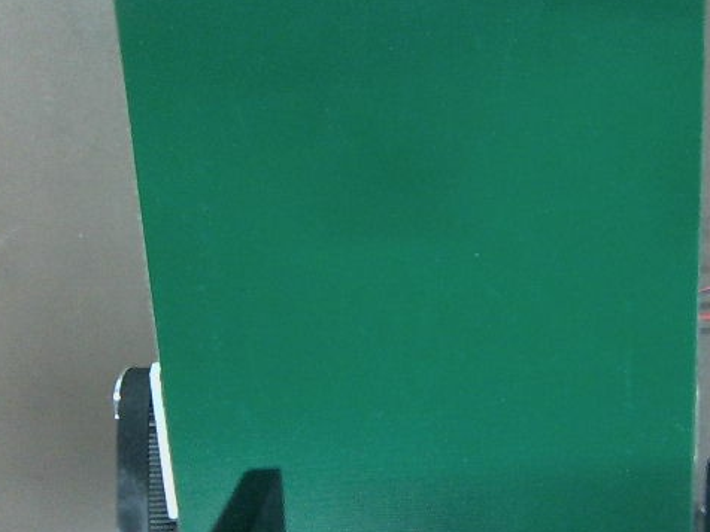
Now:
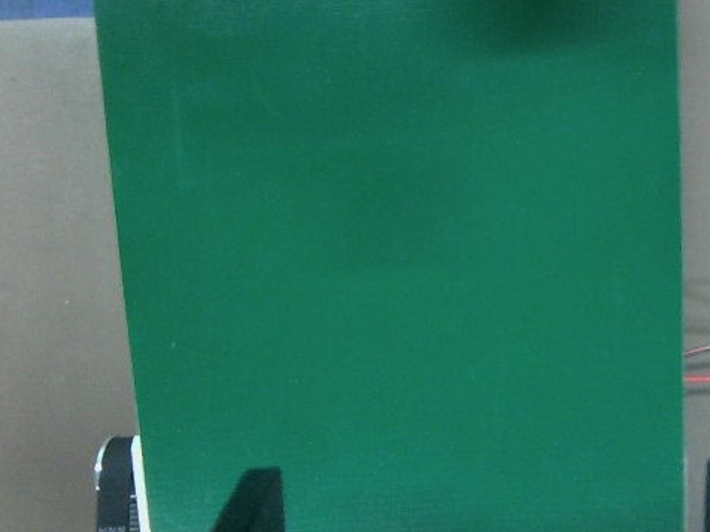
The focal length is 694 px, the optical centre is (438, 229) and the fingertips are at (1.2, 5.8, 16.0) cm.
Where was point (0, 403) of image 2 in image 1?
[16, 334]
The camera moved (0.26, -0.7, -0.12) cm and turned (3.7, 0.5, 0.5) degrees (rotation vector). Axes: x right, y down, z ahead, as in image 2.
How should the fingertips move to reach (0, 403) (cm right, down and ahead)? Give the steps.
Same point in image 1: (16, 334)
Lens distortion: small
With the camera's turn undone = (16, 334) rotated by (-3.7, -0.5, -0.5) degrees = (4, 385)
Disparity in y = 385 - 403 = -18 px
Pixels from centre = 385 - 229 = 156 px
Depth = (focal length * move down - pixels from centre * move ahead) / disparity = (694 * (-0.7) - 156 * (-0.12)) / (-18) = (-485.8 - (-18.72)) / (-18) = -467.08 / (-18) = 25.9 cm
Right of the camera = (x - centre x) * depth / focal length = (0 - 438) * 25.9 / 694 = -16.3 cm
Down from the camera = (y - centre y) * depth / focal length = (403 - 229) * 25.9 / 694 = 6.5 cm
From the fingertips = (right, down, depth) - fingertips = (-16.3, 6.5, 25.9) - (1.2, 5.8, 16.0) = (-17.5, 0.7, 9.9) cm
Between the fingers? no
